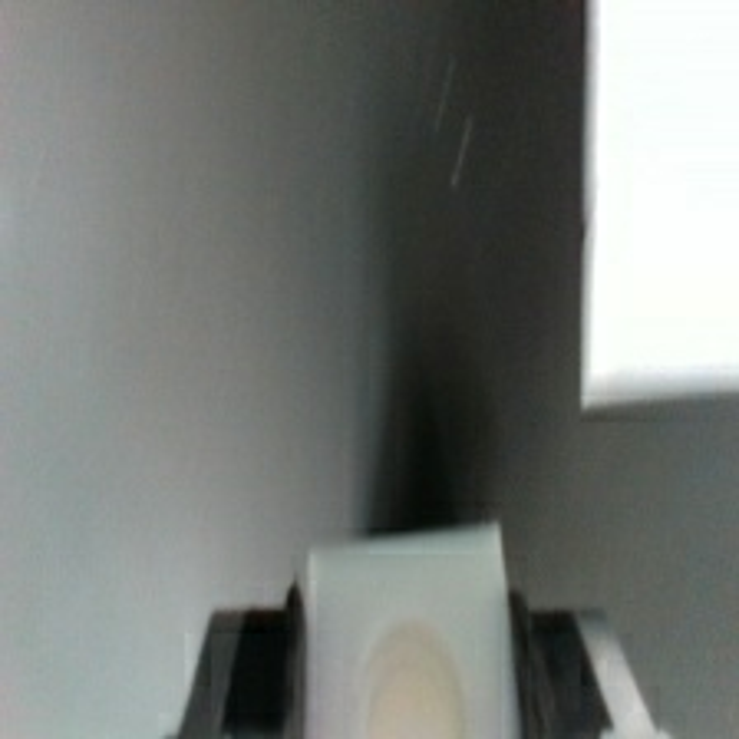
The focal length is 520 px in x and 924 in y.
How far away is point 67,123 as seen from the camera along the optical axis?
9.0cm

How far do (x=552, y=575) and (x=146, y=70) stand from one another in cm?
8.8

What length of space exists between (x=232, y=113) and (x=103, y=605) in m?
0.081

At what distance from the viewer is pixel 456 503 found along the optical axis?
0.325ft

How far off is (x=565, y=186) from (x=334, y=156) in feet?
0.117

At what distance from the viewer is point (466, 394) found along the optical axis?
9.2 centimetres

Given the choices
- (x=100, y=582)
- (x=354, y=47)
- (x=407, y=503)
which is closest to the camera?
(x=354, y=47)

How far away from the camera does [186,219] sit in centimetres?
9.1

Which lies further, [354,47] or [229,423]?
[229,423]

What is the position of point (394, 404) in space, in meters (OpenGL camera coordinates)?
(0.004, -0.004, -0.095)

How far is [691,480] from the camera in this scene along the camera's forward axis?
0.089 metres

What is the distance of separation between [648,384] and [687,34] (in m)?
0.031

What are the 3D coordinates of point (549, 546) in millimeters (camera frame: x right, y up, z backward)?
(33, -19, -98)

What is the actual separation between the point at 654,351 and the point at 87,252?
0.099m

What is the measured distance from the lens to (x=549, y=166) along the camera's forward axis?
0.255 feet

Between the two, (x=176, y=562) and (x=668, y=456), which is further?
(x=176, y=562)

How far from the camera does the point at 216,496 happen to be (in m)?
0.109

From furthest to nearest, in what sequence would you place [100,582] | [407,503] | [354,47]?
[100,582]
[407,503]
[354,47]

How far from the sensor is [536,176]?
0.079m

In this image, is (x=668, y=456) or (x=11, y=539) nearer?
(x=668, y=456)

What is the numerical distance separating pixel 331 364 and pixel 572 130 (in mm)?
45

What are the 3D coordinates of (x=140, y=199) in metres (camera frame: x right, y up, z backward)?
(-0.041, 0.016, -0.092)

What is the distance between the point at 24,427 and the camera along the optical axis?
4.44 inches
